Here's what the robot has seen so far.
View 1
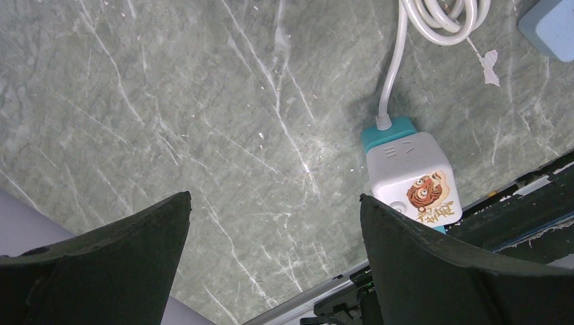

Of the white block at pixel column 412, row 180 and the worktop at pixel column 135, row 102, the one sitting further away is the worktop.
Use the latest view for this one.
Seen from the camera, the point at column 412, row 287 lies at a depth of 88 mm.
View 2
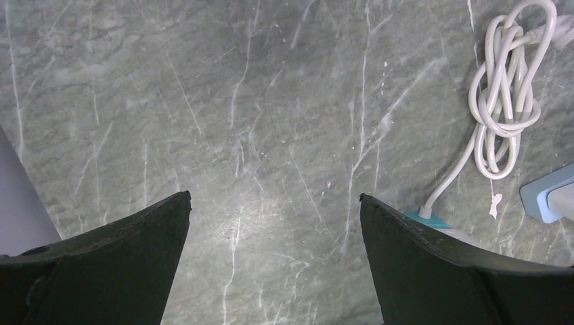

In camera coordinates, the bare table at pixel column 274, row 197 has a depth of 338 mm.
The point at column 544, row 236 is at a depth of 377 mm.
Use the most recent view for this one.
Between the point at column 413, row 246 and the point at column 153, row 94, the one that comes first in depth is the point at column 413, row 246.
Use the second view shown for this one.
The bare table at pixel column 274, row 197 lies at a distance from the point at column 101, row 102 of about 209 mm.
